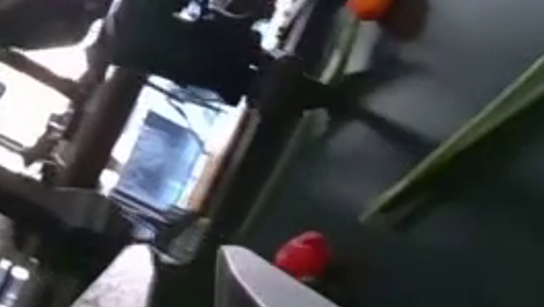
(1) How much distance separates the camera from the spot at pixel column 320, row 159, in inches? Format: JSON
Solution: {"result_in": 24.6}
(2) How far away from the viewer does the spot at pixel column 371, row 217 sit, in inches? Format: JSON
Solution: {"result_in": 19.7}
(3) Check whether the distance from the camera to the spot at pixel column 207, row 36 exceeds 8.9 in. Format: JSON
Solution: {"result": true}
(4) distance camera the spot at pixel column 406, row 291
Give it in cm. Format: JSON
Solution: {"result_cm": 42.6}
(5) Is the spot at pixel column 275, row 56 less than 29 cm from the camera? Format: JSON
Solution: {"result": false}
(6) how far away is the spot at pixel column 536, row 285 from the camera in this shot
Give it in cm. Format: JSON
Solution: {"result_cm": 34.7}
